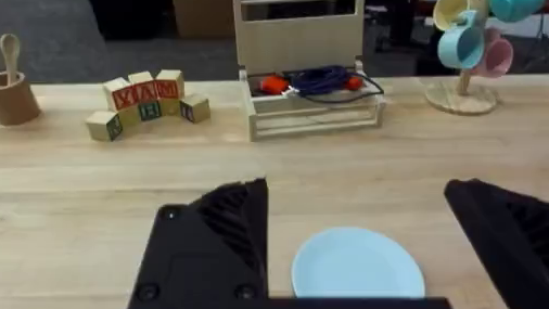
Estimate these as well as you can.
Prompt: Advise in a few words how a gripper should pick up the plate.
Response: Grip it gently by the rim.

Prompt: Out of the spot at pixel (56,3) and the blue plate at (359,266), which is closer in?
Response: The blue plate at (359,266) is nearer.

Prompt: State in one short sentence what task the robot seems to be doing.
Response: The robot seems to be reaching for the plate on the table.

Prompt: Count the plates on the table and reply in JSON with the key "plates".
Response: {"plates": 1}

